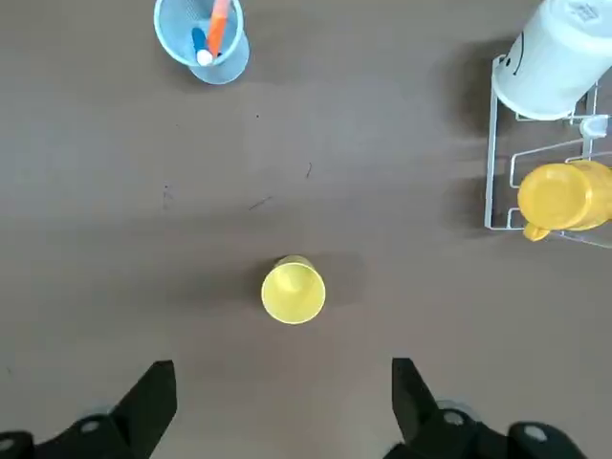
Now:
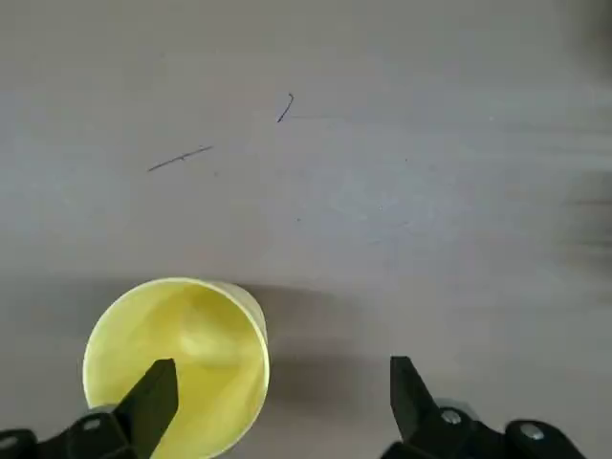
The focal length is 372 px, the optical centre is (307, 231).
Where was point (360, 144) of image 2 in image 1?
[345, 182]
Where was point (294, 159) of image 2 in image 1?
[316, 194]
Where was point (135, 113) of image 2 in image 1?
[237, 183]
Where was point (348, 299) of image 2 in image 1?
[349, 253]
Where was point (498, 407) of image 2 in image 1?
[420, 289]
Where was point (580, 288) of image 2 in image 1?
[453, 233]
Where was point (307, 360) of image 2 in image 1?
[334, 281]
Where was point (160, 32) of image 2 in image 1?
[241, 141]
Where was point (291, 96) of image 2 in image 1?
[310, 164]
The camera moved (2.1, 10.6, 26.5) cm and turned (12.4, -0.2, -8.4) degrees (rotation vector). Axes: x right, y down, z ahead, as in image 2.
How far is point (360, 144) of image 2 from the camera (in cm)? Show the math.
Same point in image 1: (345, 182)
Lens distortion: small
Corrected for the turn = (345, 182) rotated by (-12.4, 0.2, 8.4) degrees = (347, 269)
Parallax in y = 269 − 144 = 125 px
Pixels from centre = 269 − 231 = 38 px
Depth = (focal length × move down − pixels from centre × move ahead) / parallax = (372 × 10.6 − 38 × 26.5) / 125 = (3943.2 − 1007) / 125 = 2936.2 / 125 = 23.5 cm
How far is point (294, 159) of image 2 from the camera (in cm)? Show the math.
Same point in image 1: (316, 194)
Lens distortion: small
Corrected for the turn = (316, 194) rotated by (-12.4, 0.2, 8.4) degrees = (317, 276)
Parallax in y = 276 − 159 = 117 px
Pixels from centre = 276 − 231 = 45 px
Depth = (focal length × move down − pixels from centre × move ahead) / parallax = (372 × 10.6 − 45 × 26.5) / 117 = (3943.2 − 1192.5) / 117 = 2750.7 / 117 = 23.5 cm
